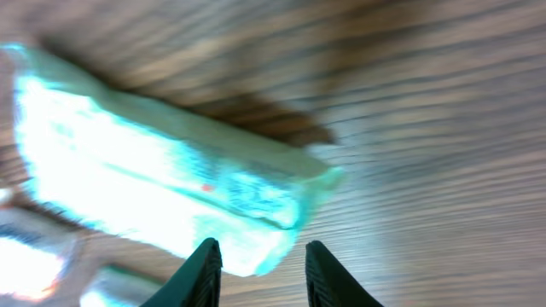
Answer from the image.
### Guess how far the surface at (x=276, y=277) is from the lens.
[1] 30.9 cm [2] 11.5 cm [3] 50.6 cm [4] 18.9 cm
4

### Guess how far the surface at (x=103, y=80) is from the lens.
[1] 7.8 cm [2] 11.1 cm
2

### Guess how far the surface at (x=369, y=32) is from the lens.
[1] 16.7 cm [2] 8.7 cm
2

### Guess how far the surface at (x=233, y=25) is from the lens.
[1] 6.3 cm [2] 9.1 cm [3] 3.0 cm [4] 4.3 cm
2

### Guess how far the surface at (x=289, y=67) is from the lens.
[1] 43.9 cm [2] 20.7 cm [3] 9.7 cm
3

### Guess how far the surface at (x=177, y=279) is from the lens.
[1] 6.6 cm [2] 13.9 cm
1

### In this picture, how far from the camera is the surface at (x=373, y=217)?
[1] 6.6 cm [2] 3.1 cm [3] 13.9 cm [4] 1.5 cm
3

